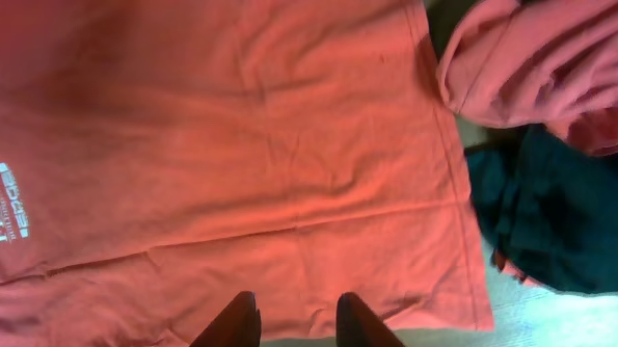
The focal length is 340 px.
Prompt: Versus the cloth @ 552,192, is the fabric @ 214,150 further right or further left in the image?
Response: Left.

Prompt: Assess: does a 30 centimetres forward motion of the gripper take the fingertips past the cloth @ 552,192? (yes/no)
Response: Yes.

Prompt: If the gripper were moved 10 centimetres forward, would its fingertips stop short of the fabric @ 214,150? (yes/no)
Response: Yes.

